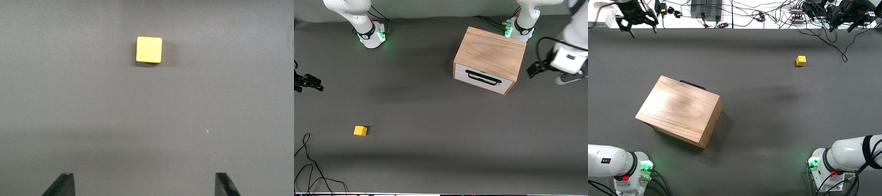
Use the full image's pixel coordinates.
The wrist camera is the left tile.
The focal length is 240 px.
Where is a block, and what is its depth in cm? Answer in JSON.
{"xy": [149, 49], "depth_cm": 48.7}
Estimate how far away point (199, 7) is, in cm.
52.0
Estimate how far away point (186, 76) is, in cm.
54.2
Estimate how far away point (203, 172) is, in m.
0.57
